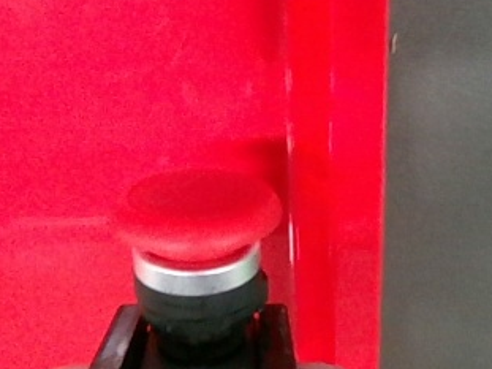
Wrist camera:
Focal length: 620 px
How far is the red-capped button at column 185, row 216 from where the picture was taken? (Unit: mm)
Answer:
142 mm
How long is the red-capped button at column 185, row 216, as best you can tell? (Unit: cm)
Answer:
3.9 cm
